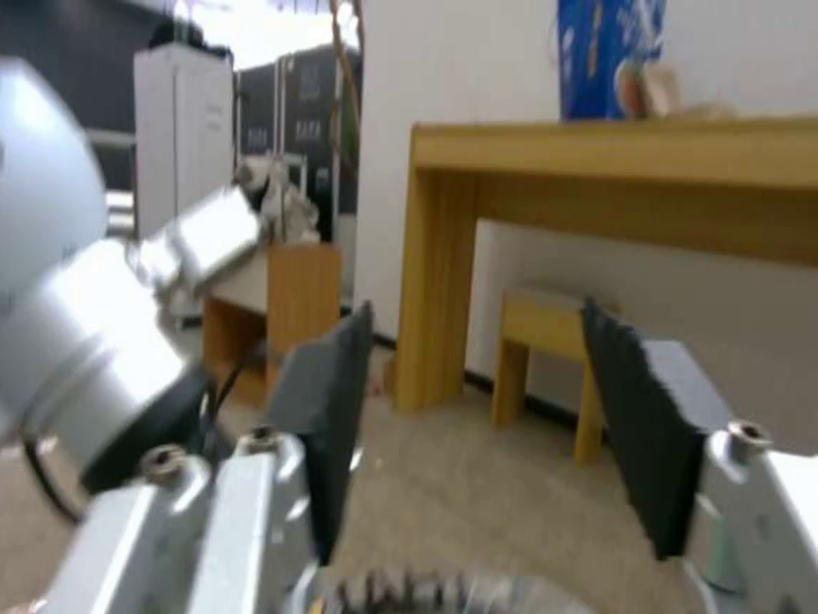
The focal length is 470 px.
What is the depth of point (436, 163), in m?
1.541
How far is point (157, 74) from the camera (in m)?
2.227
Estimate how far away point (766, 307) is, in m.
1.407
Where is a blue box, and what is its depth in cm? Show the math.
Location: (606, 36)
Opposite edges: (560, 60), (652, 60)
Size in pixels = 652 - 560 = 92 px
Physical size ≈ 24.8 cm
Distance = focal length * physical size / size in pixels = 470 * 24.8 / 92 = 126.7 cm
